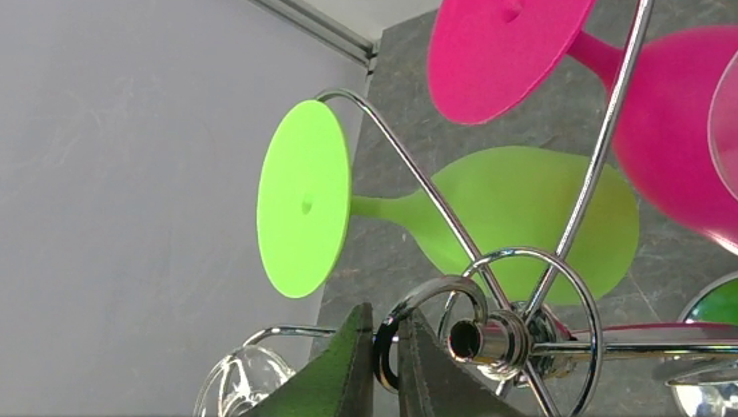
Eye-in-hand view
### The spot at pixel column 171, row 376 from the hub seen at column 502, row 338, distance? Measure in m.
0.699 meters

### Determine whether the hub seen at column 502, row 338 is positioned farther from the camera than the spot at pixel column 253, row 4. Write 1 for yes and 0 for no.
0

### Assess if the spot at pixel column 171, row 376 is at a larger distance from the camera than the spot at pixel column 284, row 106. Write 1 for yes and 0 for no.
0

### Camera distance of the spot at pixel column 147, row 384? Measure in m.
0.743 meters

### Tell me the distance between the camera and the spot at pixel column 114, row 209. Measure in m.
0.730 meters

### Camera distance of the spot at pixel column 241, row 239? Measure in m.
0.834 meters

### The spot at pixel column 379, row 43 — depth? Measure in m.
0.936 meters

### Find the distance between the spot at pixel column 284, row 106 and the spot at pixel column 253, row 4. Measure in m.
0.148 meters

